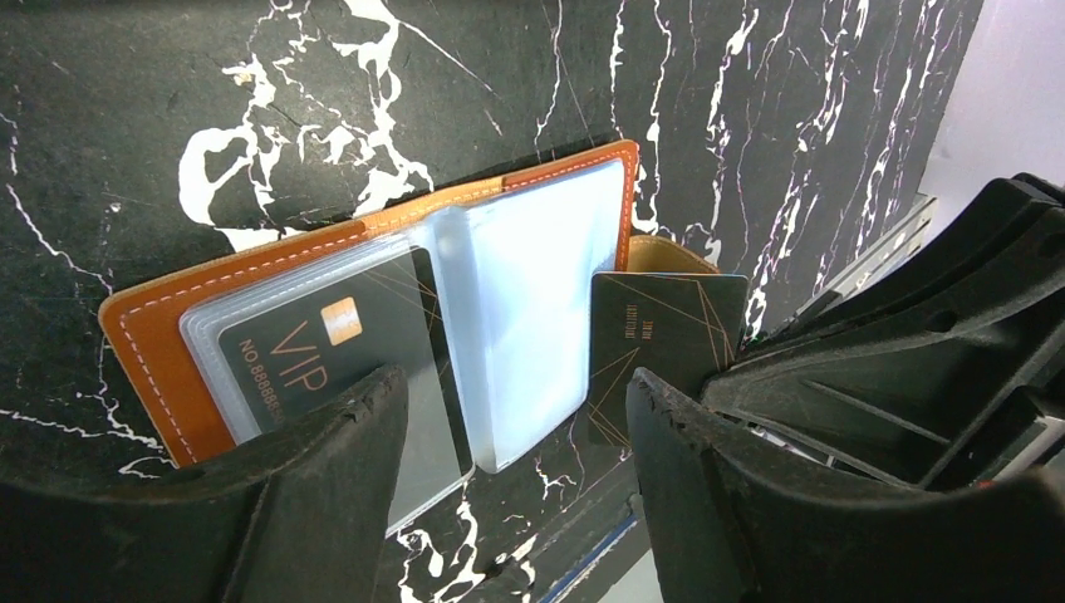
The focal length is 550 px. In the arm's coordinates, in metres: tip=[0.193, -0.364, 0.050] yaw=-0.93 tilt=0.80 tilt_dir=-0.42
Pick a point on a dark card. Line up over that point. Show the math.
Dark card: pixel (667, 317)
Going straight down, the gripper lands at: (473, 343)
Error right in the image ≈ 0.071 m
Error up in the image ≈ -0.010 m, ignoring height (the point only appears above the landing spot because of the viewpoint)
Image right, in the arm's axes = (cos(yaw), sin(yaw)) = (cos(-0.93), sin(-0.93)) = (0.598, -0.802)
Image up, in the arm's axes = (-sin(yaw), cos(yaw)) = (0.802, 0.598)
Move = error right × image right + error up × image up = 0.071 × (0.598, -0.802) + (-0.010) × (0.802, 0.598) = (0.034, -0.063) m
Target = tip + move = (0.193, -0.364) + (0.034, -0.063) = (0.227, -0.427) m
Length of the move = √(0.034² + (-0.063)²) = 0.072 m
Lined up before moving (within 0.02 m)? 0.072 ≥ 0.02, so no
